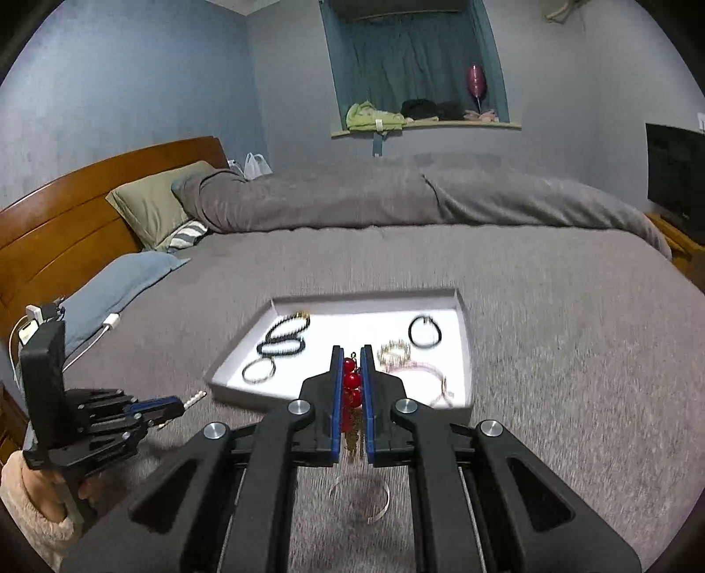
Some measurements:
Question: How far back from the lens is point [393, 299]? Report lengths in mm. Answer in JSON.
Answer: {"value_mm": 376}

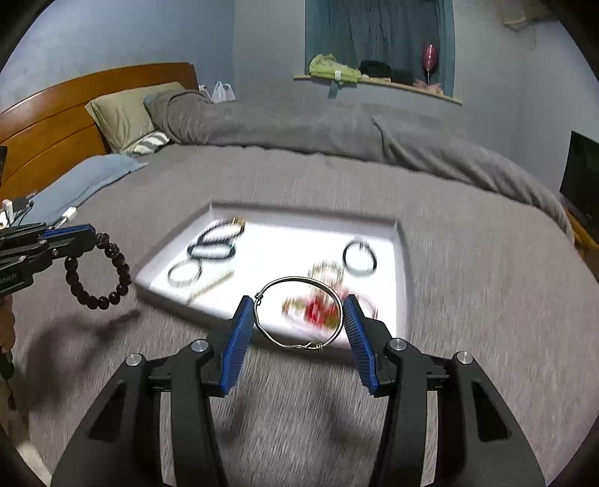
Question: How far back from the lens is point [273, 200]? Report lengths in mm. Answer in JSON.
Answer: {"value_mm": 415}

